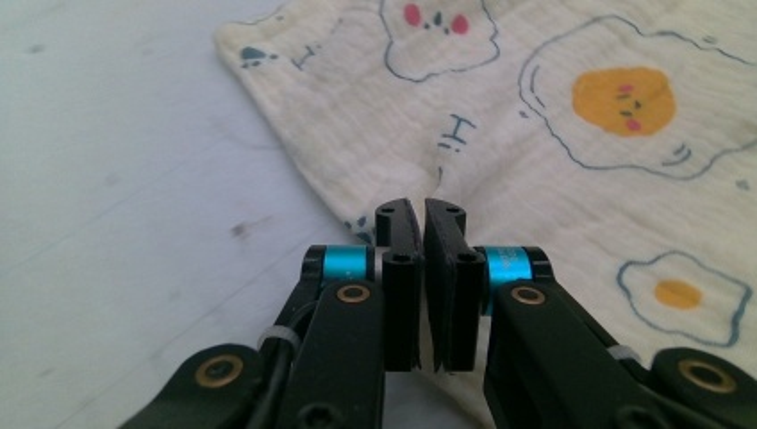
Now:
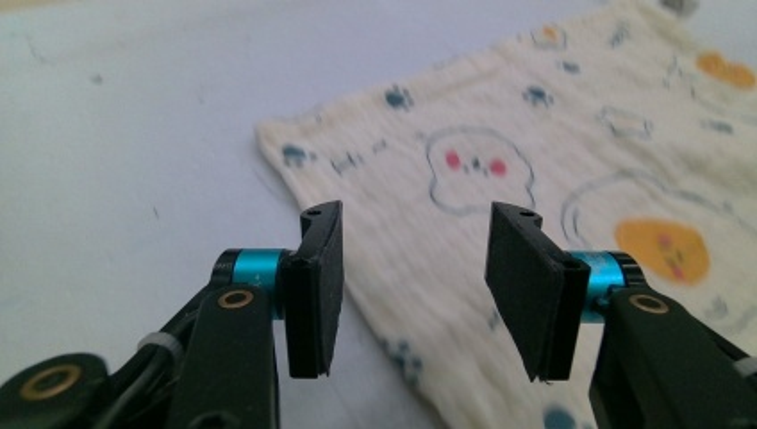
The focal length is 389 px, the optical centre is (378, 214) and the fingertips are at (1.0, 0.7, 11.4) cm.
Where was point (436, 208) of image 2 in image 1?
[392, 76]
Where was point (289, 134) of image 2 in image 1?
[249, 38]
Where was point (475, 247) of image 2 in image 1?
[440, 117]
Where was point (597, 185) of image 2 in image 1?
[562, 35]
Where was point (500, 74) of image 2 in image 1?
out of view
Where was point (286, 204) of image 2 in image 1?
[246, 110]
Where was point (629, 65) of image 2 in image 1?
out of view
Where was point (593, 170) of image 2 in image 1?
[561, 20]
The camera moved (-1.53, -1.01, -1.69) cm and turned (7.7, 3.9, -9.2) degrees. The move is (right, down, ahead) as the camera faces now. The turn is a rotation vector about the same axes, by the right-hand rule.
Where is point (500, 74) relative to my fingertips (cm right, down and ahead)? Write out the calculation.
Same point in image 1: out of view, so can't triangulate
Estimated depth ≈ 23.5 cm
Right of the camera = (x − centre x) × depth ÷ focal length = (500 − 378) × 23.5 ÷ 389 = 7.4 cm
Down from the camera = (y − centre y) × depth ÷ focal length = (74 − 214) × 23.5 ÷ 389 = -8.5 cm
From the fingertips = (right, down, depth) − fingertips = (7.4, -8.5, 23.5) − (1.0, 0.7, 11.4) = (6.4, -9.2, 12.1) cm
Between the fingers? no
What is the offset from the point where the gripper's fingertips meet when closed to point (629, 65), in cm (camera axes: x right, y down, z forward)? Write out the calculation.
Same point in image 1: out of view, so can't triangulate
Estimated depth ≈ 25.5 cm
Right of the camera ≈ 16.6 cm
Down from the camera ≈ -9.9 cm
From the fingertips = (right, down, depth) − fingertips = (16.6, -9.9, 25.5) − (1.0, 0.7, 11.4) = (15.6, -10.6, 14.1) cm
Between the fingers? no
